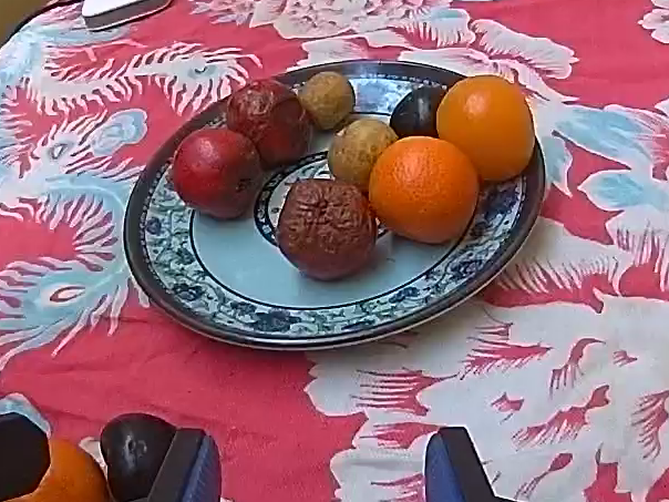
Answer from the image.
Quick one: is the wrinkled red fruit at (216, 164) under 2 cm wide?
[A] Yes [B] No
B
How wide should I open the fingers to get around the brown round fruit at (327, 229)?
[A] 2.9 cm [B] 1.6 cm
A
Which lies at a shorter distance from the camera: the wrinkled red fruit at (216, 164) or the brown round fruit at (327, 229)?
[A] the brown round fruit [B] the wrinkled red fruit
A
Quick check: how far is the brown round fruit at (327, 229) from the patterned plate at (223, 279)?
[A] 1.9 cm [B] 3.0 cm [C] 4.6 cm
C
depth from camera for the patterned plate
[A] 22.6 cm [B] 44.5 cm
A
